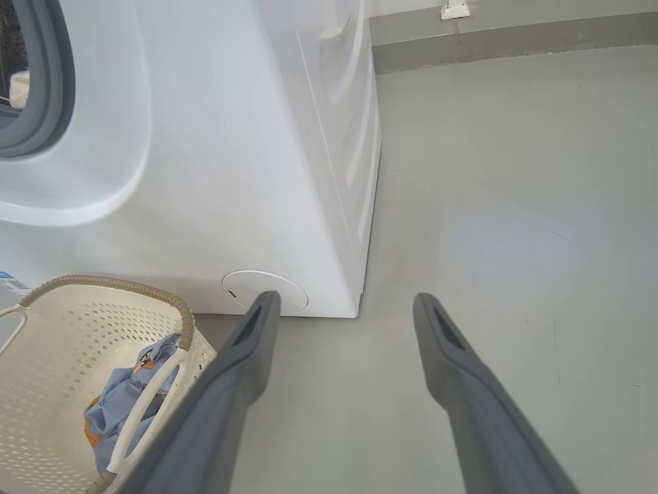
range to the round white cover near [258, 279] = 0.39 m
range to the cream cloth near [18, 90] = 0.34 m
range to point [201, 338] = 0.37 m
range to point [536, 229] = 0.47 m
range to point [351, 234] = 0.39 m
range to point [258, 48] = 0.19 m
